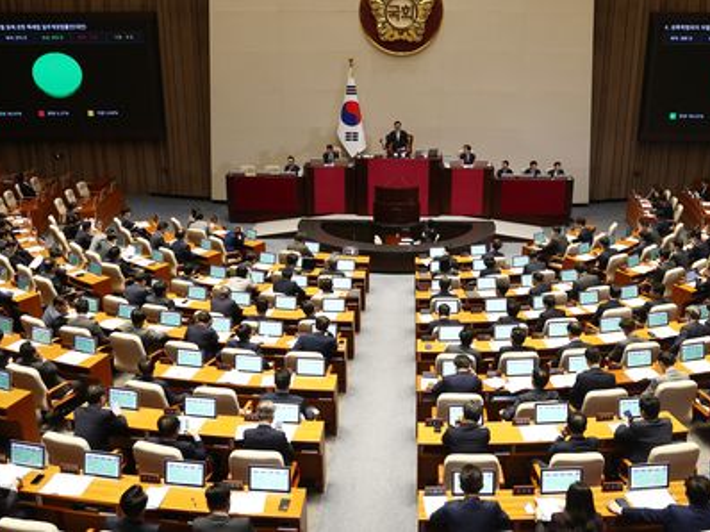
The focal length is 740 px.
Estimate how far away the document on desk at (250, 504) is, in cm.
629.3
